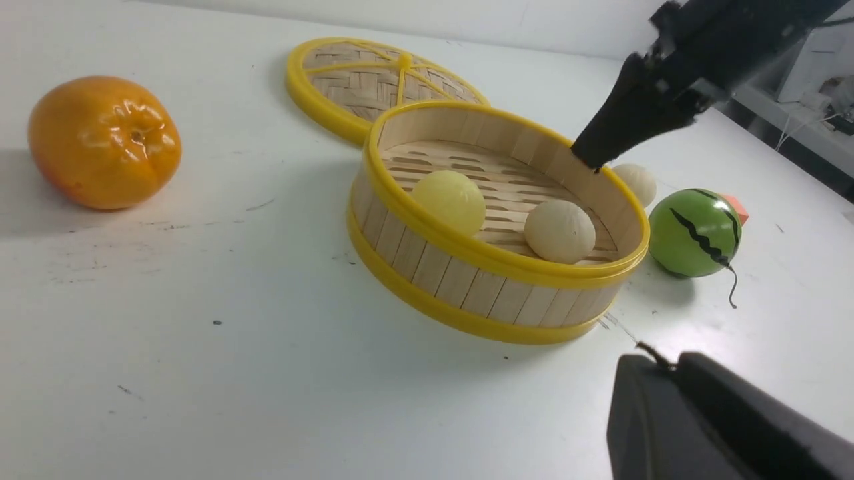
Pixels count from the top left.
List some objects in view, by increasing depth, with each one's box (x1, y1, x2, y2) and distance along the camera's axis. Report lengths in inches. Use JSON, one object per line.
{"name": "orange pumpkin", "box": [28, 76, 181, 210], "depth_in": 13.2}
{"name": "yellow bamboo steamer basket", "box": [348, 101, 650, 344], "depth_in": 14.6}
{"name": "round yellow bun", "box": [411, 170, 486, 236], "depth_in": 16.0}
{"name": "green toy watermelon", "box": [649, 189, 742, 277], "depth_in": 19.2}
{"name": "yellow bamboo steamer lid", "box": [286, 38, 488, 146], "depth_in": 22.4}

